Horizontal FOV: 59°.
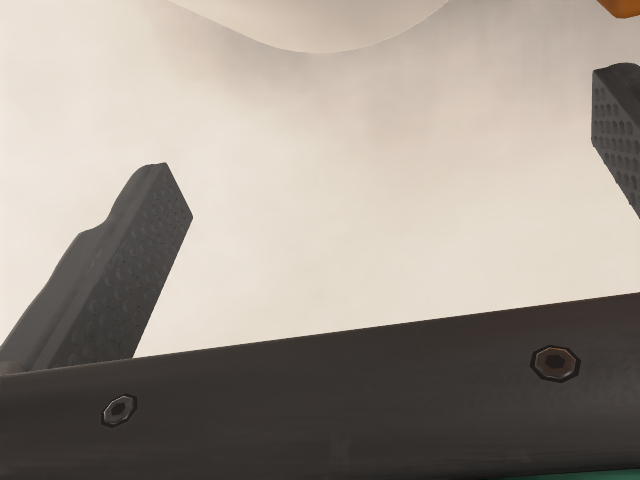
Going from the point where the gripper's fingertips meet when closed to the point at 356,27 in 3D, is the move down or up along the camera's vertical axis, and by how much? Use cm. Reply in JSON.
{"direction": "up", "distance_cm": 1.8}

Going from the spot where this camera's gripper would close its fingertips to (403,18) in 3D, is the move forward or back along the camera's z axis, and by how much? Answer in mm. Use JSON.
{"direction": "back", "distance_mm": 36}

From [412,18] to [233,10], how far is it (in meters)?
0.044

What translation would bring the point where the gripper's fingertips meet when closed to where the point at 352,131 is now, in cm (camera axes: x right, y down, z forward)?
(-0.2, -1.3, 4.1)

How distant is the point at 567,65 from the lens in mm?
172

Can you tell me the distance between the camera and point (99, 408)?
0.070 m

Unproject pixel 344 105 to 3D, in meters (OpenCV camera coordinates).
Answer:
(0.008, -0.045, 0.186)

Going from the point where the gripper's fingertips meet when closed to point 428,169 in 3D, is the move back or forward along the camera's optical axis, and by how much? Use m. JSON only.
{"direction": "forward", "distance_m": 0.048}

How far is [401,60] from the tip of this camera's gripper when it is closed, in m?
0.042

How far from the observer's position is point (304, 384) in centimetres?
6.4

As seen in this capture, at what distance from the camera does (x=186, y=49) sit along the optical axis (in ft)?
0.583

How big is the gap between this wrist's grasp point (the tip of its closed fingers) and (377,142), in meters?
0.045

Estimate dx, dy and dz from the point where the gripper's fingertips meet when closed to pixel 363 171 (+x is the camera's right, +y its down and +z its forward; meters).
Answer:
(0.002, -0.001, 0.051)

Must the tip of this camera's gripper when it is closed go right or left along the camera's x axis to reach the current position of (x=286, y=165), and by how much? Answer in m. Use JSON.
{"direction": "left", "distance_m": 0.025}

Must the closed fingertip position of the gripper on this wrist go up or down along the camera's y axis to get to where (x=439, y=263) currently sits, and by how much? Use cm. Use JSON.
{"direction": "down", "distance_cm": 3.3}

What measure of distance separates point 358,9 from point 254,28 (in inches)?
0.79

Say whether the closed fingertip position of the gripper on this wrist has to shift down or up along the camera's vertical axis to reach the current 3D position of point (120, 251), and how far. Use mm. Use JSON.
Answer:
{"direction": "down", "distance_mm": 26}

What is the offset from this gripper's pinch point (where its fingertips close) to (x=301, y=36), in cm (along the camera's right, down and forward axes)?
(-1.7, -1.6, -4.0)

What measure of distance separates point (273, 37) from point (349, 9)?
0.072 feet

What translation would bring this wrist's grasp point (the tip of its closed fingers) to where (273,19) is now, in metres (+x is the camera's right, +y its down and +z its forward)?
(-0.021, -0.014, -0.055)
